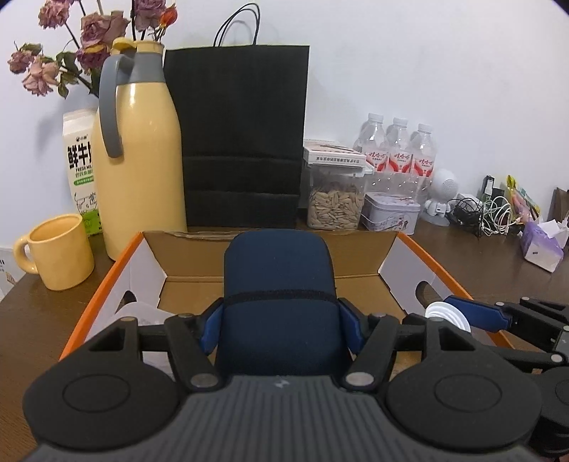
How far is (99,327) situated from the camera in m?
0.159

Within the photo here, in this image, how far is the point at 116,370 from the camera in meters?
0.054

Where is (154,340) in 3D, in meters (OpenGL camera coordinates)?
(-0.049, -0.039, -0.087)

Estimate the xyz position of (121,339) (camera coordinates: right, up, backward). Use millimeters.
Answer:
(-60, -38, -80)

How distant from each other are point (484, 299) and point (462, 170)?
0.430 m

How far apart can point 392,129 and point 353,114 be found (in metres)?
0.093

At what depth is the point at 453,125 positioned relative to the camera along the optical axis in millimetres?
523

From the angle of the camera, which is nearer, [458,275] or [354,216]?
[458,275]

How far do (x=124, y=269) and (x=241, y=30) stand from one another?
492 millimetres

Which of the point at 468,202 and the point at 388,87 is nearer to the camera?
the point at 388,87

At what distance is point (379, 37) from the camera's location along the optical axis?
0.427 meters

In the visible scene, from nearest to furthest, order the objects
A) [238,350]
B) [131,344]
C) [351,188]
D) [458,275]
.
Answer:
[131,344] → [238,350] → [458,275] → [351,188]

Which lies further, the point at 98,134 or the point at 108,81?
the point at 98,134

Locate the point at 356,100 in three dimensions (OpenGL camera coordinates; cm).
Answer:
(15.7, 29.3, -49.7)

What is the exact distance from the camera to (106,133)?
231 millimetres

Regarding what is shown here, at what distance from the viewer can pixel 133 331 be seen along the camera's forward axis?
0.261 feet

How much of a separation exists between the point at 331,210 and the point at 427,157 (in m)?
0.273

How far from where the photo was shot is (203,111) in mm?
396

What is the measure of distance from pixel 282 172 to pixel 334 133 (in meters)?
0.183

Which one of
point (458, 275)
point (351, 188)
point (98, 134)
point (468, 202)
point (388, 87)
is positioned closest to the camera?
point (98, 134)

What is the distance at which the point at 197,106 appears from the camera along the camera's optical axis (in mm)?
392

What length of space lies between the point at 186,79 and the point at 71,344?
0.420 metres

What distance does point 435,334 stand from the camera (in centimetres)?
7.9
